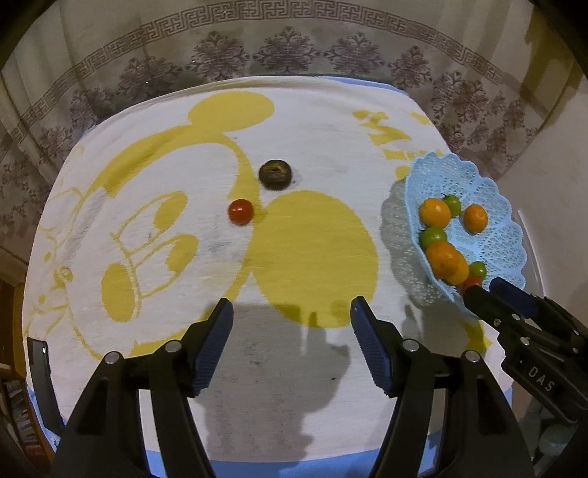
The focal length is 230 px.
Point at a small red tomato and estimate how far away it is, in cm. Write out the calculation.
Location: (241, 211)
Edge pixels: (227, 212), (253, 212)
Apparent size = 253 - 227 = 26 px
Physical size: about 2.8 cm
Distance from the camera = focal length * physical size / apparent size = 230 * 2.8 / 26 = 24.8 cm
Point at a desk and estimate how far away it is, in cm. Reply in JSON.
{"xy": [331, 386], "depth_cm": 18.3}
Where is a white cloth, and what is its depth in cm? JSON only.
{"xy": [312, 140], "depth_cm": 29.6}
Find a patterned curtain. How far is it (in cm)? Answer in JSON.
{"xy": [294, 55], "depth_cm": 36.6}
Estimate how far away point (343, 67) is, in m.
0.40
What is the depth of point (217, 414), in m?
0.17
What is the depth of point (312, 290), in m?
0.22
